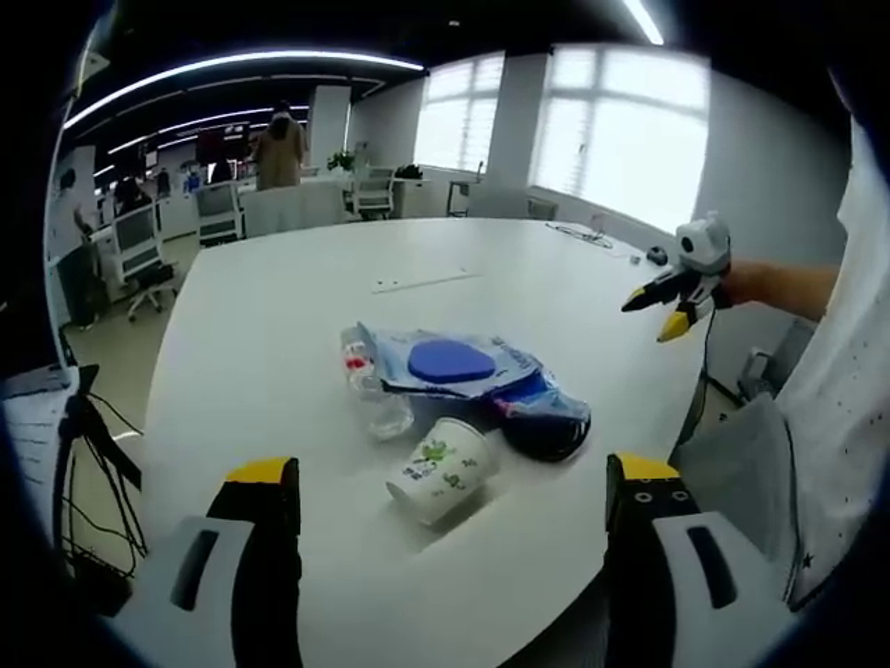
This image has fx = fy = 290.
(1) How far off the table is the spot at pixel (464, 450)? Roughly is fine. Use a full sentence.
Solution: The spot at pixel (464, 450) is 61 mm above the table.
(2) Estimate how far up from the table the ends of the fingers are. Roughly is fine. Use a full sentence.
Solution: The fingertips are 155 mm off the table.
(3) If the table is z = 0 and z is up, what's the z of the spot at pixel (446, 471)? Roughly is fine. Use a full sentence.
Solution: Relative to the table, the height of the spot at pixel (446, 471) is 56 mm.
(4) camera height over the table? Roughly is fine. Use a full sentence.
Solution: The camera is 264 mm above the table.
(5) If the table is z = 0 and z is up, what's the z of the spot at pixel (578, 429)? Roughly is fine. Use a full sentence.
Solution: Measured up from the table, the spot at pixel (578, 429) is at 28 mm.
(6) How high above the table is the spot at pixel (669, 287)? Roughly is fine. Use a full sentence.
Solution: The spot at pixel (669, 287) is 175 mm above the table.
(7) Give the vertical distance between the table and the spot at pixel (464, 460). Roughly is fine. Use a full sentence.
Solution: The spot at pixel (464, 460) is 58 mm above the table.
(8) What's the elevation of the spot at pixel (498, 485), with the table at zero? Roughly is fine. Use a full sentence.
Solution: The spot at pixel (498, 485) is 0 mm above the table.
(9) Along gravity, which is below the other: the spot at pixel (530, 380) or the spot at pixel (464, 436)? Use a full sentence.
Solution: The one that's lower is the spot at pixel (530, 380).
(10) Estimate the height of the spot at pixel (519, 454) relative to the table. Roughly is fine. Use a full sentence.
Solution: Relative to the table, the height of the spot at pixel (519, 454) is 0 mm.
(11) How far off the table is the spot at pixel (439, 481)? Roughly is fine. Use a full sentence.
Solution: Measured up from the table, the spot at pixel (439, 481) is at 54 mm.
